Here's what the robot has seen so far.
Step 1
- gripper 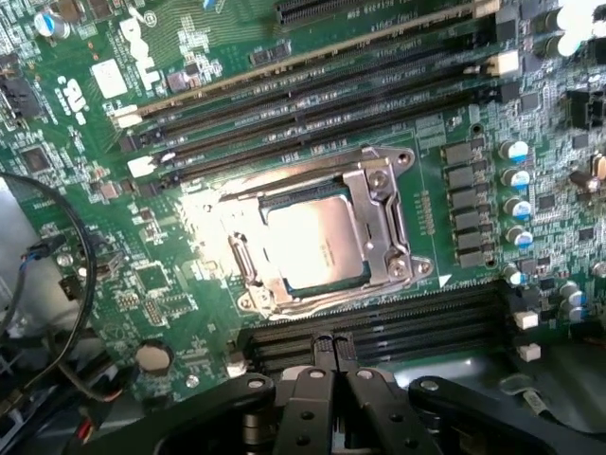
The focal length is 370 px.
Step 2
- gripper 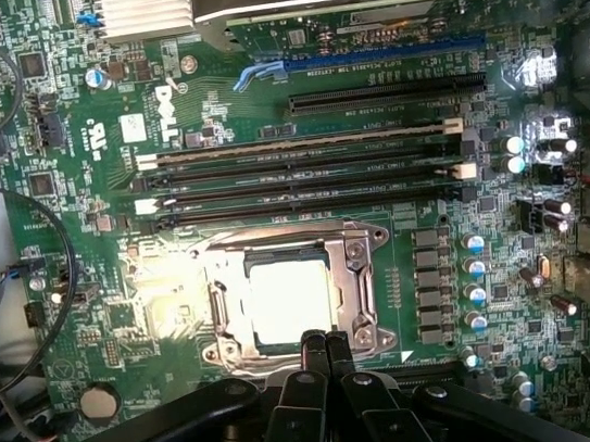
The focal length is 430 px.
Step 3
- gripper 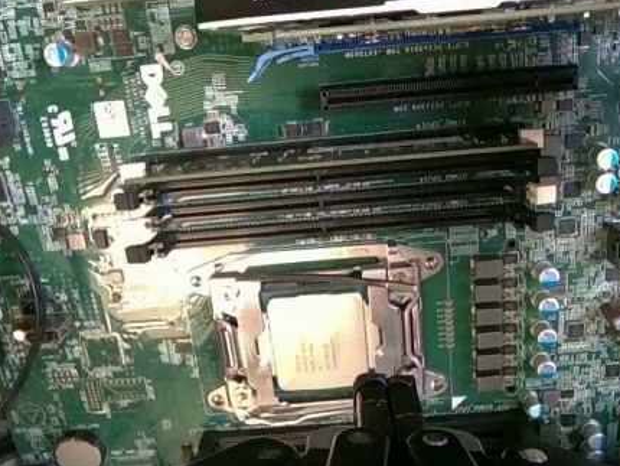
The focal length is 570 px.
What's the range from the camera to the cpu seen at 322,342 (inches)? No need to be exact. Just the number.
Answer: 9
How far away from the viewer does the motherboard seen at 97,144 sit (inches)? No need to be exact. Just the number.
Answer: 9
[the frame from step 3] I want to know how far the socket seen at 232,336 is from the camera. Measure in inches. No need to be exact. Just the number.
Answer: 9
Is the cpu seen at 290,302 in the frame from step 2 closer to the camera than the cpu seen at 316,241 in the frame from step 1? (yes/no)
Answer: No.
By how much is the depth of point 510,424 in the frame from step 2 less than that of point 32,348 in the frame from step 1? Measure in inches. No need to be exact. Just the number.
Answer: 6
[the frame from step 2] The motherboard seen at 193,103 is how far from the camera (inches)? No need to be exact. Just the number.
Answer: 8
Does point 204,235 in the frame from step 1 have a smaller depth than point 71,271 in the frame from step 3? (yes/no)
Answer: Yes.
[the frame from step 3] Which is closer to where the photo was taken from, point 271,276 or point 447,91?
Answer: point 447,91
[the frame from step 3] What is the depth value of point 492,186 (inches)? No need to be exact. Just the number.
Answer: 8
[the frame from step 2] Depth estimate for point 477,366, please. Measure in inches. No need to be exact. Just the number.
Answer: 9
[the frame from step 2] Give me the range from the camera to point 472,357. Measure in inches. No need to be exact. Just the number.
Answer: 9
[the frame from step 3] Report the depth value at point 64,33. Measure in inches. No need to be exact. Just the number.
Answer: 8
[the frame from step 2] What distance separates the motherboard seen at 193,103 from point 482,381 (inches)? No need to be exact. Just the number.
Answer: 8
